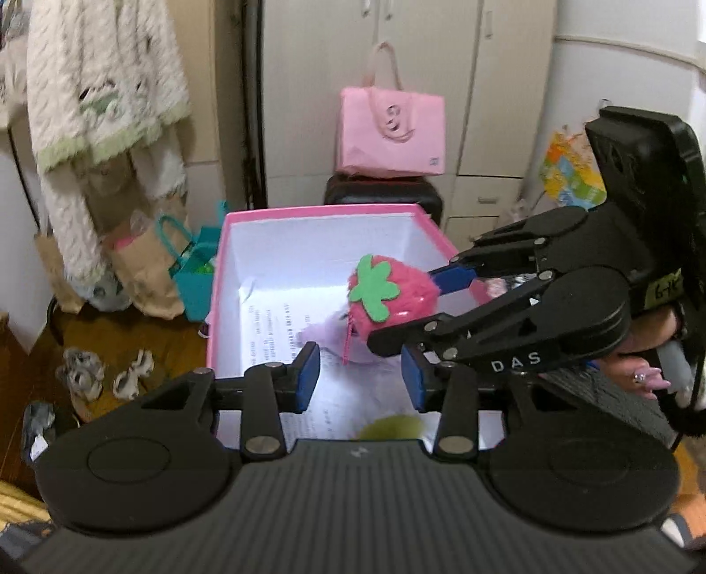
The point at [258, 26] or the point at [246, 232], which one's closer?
The point at [246, 232].

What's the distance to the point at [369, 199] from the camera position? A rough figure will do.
93 centimetres.

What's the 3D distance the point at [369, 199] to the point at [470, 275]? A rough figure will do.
76 centimetres.

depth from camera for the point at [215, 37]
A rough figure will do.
79 centimetres.

